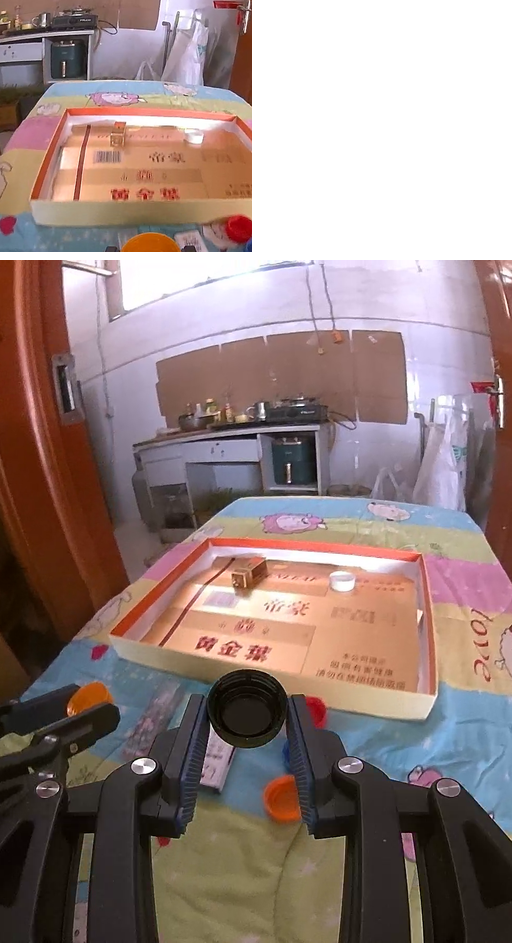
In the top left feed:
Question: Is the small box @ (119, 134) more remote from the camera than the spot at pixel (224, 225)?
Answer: yes

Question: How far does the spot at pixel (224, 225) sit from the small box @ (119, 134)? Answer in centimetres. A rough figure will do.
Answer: 18

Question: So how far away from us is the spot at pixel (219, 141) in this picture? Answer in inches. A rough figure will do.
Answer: 15

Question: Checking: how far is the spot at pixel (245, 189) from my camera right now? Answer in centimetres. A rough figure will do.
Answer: 28

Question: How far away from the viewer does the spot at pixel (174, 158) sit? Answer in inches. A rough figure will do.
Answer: 13

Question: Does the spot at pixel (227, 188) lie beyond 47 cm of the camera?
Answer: no

